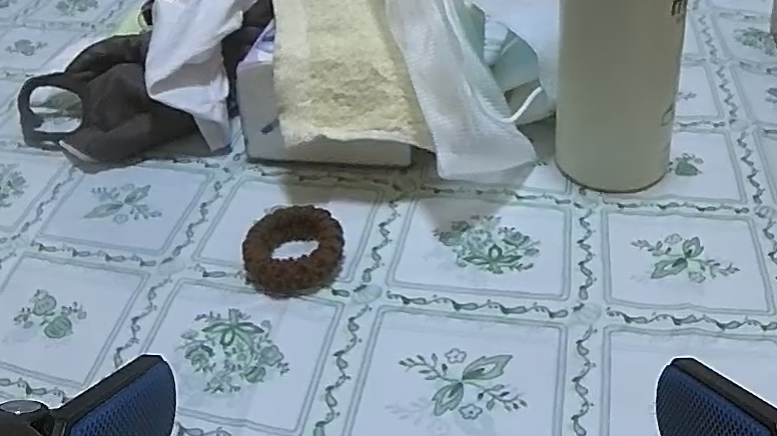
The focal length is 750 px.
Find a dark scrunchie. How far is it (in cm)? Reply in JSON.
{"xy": [308, 271], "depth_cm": 33.3}
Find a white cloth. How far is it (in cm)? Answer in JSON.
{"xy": [186, 77], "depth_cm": 41.1}
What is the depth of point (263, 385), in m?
0.297
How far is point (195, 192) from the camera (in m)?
0.399
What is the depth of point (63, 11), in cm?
61.1
